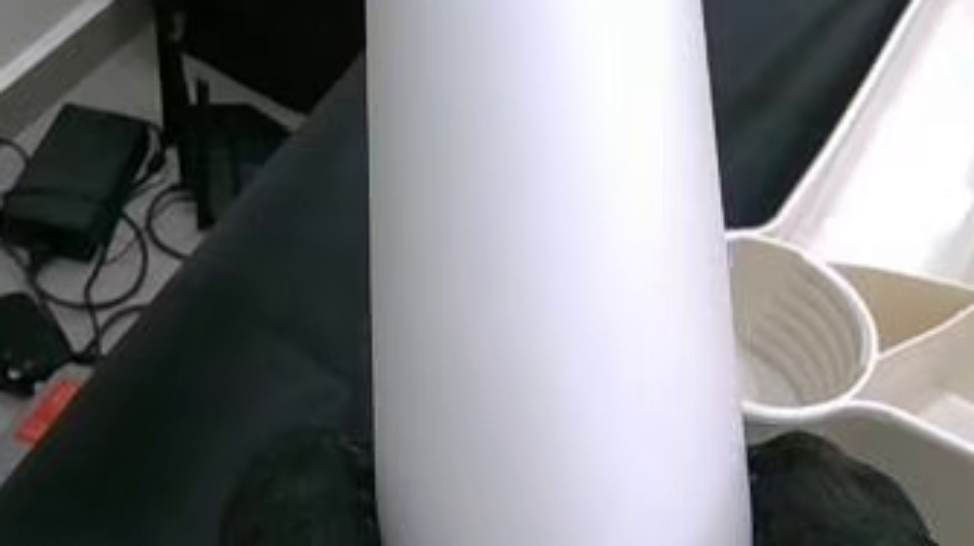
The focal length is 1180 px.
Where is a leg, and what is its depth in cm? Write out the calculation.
Pixel: (553, 425)
Edges: (375, 459), (741, 448)
Apparent size = sqrt((741 - 375)^2 + (459 - 448)^2) = 366 px
Actual size ≈ 2.6 cm
Distance from the camera = focal length * actual size / apparent size = 1180 * 2.6 / 366 = 8.4 cm
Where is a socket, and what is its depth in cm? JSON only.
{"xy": [801, 323], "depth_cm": 24.9}
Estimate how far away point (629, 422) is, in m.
0.080
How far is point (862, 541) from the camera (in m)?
0.074
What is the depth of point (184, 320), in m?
0.274
